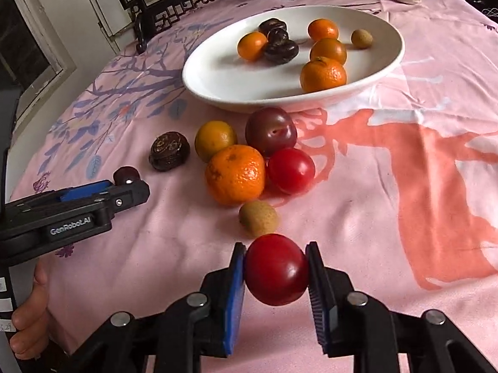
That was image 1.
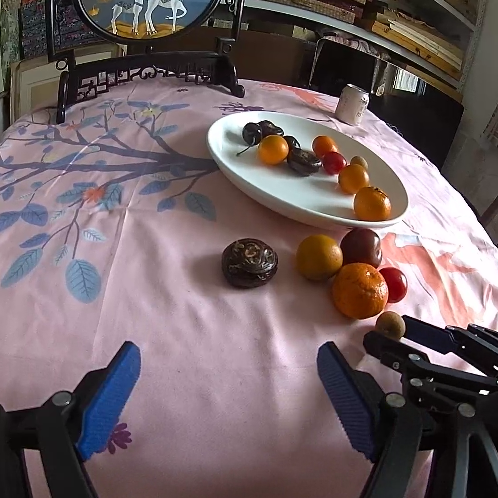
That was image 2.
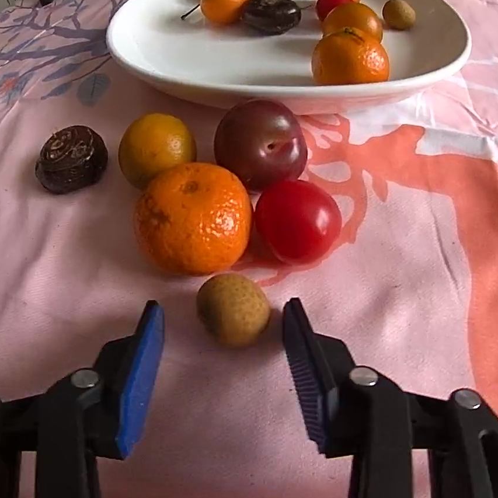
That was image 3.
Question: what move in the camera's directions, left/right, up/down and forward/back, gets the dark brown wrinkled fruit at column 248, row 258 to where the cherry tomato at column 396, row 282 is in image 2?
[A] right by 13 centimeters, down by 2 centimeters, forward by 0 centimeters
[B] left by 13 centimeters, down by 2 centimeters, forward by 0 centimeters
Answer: A

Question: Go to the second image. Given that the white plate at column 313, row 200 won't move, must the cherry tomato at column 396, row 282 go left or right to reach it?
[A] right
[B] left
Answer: B

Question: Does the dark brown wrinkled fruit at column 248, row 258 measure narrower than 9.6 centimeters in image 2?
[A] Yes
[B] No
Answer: A

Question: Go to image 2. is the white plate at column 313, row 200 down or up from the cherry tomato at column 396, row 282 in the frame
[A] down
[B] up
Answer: B

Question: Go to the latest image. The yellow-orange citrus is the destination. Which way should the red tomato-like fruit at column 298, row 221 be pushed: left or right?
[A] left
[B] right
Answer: A

